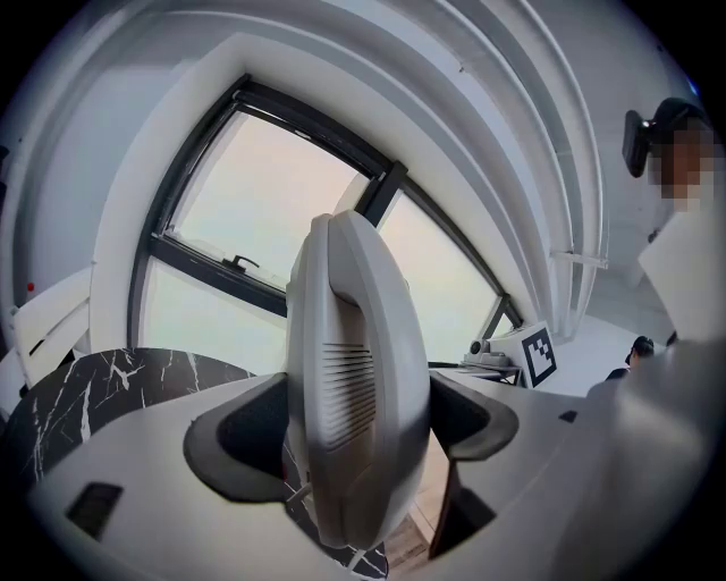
Input: Estimate depth: the spot at 211,212.
Output: 0.584 metres
Input: Report the depth value at the spot at 211,292.
Output: 0.642 metres
Input: How far away does the spot at 399,221 sit from the point where this was shot?
Output: 0.924 metres
Input: Please tell me the depth of the spot at 327,141 as seen from the camera.
Output: 0.612 metres
